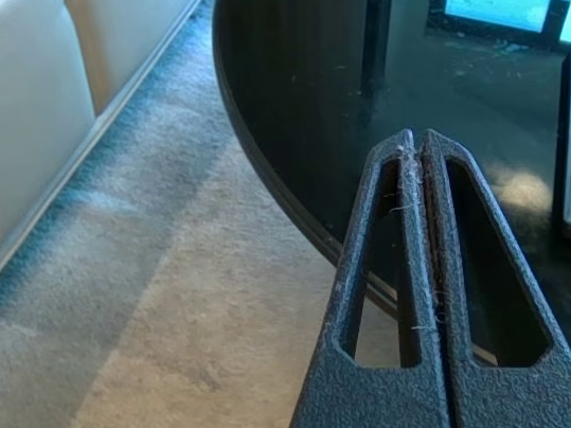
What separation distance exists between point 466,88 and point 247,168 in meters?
0.610

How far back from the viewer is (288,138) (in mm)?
538

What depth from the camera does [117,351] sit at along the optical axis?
0.926 m

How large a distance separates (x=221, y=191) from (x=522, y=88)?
622mm

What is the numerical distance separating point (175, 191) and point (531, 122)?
0.683 metres

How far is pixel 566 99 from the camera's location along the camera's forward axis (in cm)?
55.1

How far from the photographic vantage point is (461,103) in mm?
565

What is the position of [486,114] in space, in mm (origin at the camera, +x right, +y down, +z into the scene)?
(167, -81, 554)

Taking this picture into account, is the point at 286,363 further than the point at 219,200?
No

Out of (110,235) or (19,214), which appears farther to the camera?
(110,235)

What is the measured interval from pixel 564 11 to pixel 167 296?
0.631 m

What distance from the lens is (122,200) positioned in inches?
43.75

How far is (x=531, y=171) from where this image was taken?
51.2 cm

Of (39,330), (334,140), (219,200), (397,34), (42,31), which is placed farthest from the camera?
(219,200)

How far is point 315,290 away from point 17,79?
1.521ft

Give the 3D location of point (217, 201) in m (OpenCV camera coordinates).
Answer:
(-0.103, -0.019, 1.101)

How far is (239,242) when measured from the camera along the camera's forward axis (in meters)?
1.045

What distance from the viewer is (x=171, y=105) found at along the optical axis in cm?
126.0

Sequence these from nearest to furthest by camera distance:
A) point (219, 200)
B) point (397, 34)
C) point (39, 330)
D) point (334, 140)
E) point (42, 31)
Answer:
point (334, 140) → point (397, 34) → point (42, 31) → point (39, 330) → point (219, 200)

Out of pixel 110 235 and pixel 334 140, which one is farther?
pixel 110 235

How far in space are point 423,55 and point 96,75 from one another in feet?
1.728

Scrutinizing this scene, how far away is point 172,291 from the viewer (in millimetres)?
987

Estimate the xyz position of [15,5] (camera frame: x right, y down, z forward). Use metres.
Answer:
(-0.285, -0.222, 0.761)
